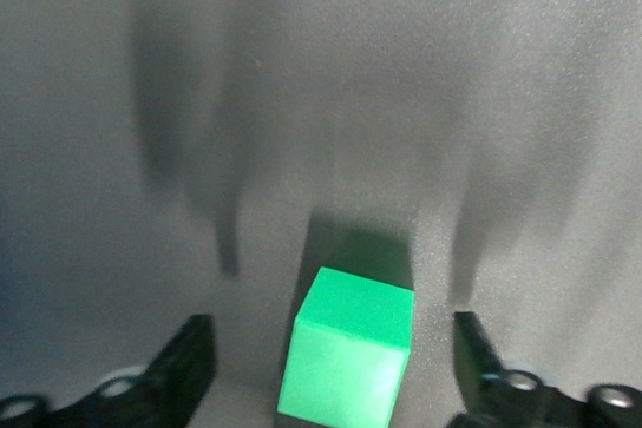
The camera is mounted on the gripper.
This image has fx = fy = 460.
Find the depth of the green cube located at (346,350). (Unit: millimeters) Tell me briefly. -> The distance between the lens and the green cube located at (346,350) is 128 mm.
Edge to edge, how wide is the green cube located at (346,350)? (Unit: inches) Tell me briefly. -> In reality, the green cube located at (346,350) is 1.3 in wide.
